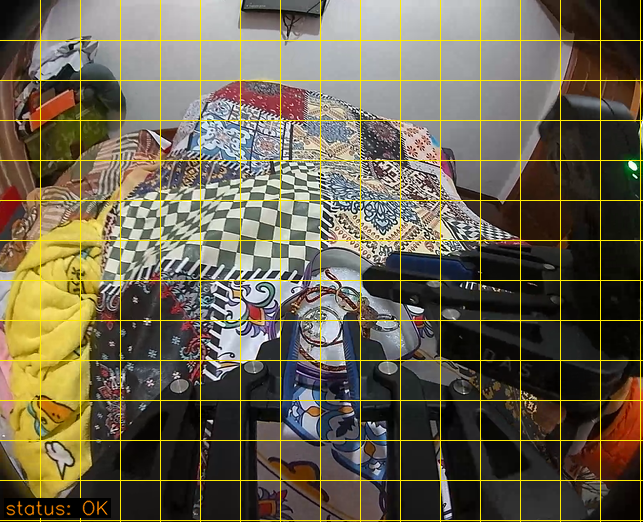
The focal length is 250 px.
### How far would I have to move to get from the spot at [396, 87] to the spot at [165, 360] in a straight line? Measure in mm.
They're about 1554 mm apart.

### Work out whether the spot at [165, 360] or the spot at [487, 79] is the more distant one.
That would be the spot at [487, 79].

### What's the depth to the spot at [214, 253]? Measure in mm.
183 mm, roughly.

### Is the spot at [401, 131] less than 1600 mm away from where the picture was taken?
Yes

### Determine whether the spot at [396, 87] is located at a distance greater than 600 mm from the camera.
Yes

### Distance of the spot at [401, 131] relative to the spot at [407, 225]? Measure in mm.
Best guess: 550 mm.

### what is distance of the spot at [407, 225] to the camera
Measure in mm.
I'd say 253 mm.

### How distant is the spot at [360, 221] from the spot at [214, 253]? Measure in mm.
My estimate is 143 mm.

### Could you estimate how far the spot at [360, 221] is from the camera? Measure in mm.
The camera is 245 mm from the spot at [360, 221].

